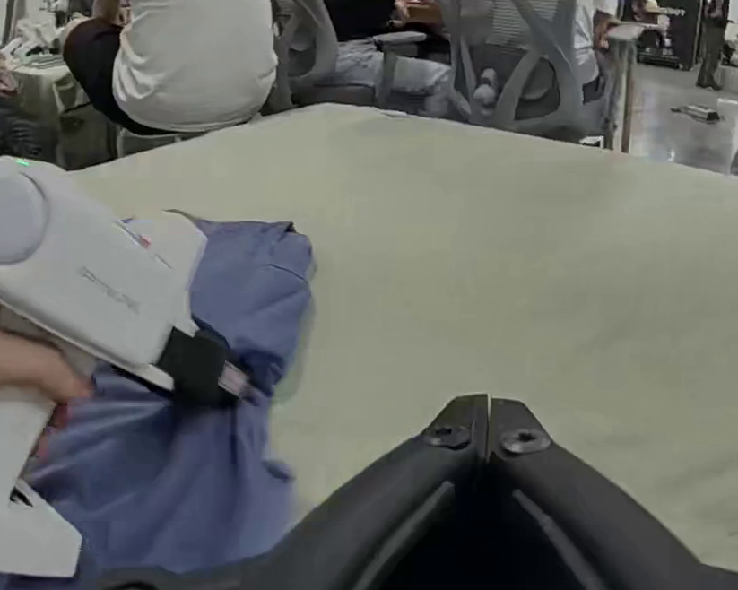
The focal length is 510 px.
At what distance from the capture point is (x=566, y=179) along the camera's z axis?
0.781 metres

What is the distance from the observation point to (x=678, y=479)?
0.938 ft

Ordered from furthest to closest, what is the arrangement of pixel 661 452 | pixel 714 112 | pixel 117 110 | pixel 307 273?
pixel 714 112 > pixel 117 110 > pixel 307 273 > pixel 661 452

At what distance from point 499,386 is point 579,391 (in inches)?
2.45

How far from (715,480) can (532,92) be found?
128.0 cm

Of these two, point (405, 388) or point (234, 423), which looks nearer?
point (234, 423)

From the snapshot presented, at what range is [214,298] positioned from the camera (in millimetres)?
475

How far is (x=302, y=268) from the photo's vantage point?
53.4 centimetres

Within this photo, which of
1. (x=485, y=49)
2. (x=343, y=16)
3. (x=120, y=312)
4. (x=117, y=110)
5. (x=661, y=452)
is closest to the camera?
(x=120, y=312)

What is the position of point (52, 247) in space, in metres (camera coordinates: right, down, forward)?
(-0.135, -0.012, 0.195)

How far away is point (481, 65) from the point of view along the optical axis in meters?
1.319

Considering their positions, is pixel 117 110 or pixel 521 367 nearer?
pixel 521 367

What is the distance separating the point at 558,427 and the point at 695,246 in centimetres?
38.8

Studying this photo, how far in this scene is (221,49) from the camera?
1098 mm

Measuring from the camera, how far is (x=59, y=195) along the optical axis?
19.5 cm

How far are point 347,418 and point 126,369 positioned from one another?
0.547 feet

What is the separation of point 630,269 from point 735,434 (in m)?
0.264

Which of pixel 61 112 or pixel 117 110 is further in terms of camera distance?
pixel 61 112

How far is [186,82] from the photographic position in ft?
3.549

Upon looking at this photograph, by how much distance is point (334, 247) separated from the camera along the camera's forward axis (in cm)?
60.1

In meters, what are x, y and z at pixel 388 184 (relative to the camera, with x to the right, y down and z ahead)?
(0.028, -0.170, 0.778)

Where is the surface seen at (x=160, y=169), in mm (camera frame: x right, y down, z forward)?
(-389, -207, 880)

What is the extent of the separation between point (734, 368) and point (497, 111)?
115.5 cm
